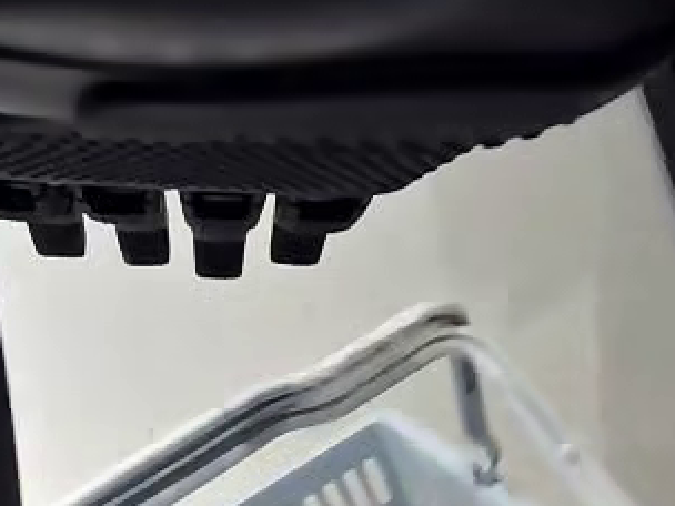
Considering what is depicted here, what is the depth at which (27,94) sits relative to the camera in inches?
2.26

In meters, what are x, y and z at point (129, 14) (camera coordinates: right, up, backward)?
(-0.017, 0.020, -0.055)

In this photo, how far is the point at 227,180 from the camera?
83 millimetres

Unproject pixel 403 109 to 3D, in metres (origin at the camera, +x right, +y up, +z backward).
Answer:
(0.006, 0.014, -0.068)

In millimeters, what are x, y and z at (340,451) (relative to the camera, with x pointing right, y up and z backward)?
(1, -121, -409)

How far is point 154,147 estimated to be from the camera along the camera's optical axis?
0.069 m

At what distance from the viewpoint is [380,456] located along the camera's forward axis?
1.354 feet

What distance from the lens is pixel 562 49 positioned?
6.6 cm

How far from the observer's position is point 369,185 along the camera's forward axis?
0.295 ft

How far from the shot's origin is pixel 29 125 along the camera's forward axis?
0.061m

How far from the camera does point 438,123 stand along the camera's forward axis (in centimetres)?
7.1

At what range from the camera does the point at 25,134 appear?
63mm
